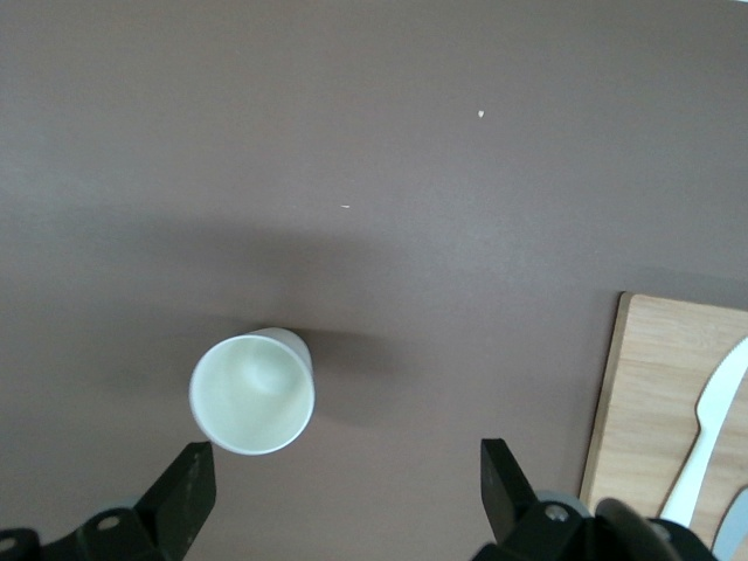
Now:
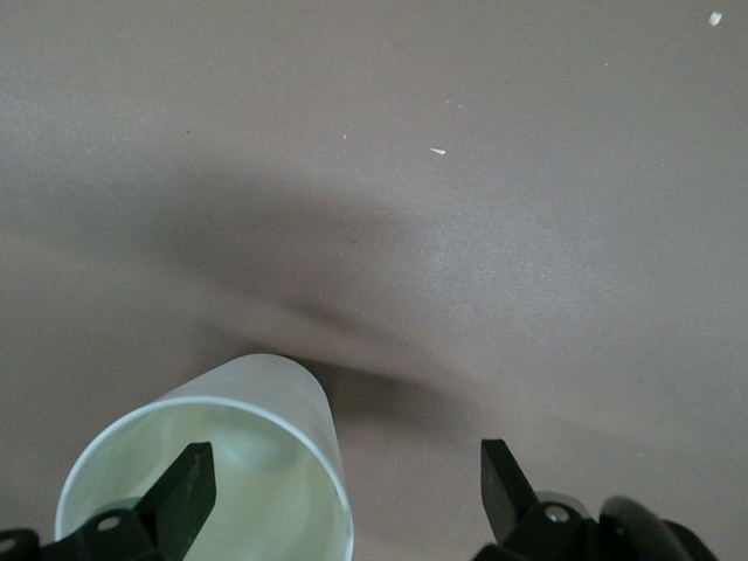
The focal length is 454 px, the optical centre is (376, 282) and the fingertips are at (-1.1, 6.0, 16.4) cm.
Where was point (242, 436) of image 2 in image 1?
[265, 373]
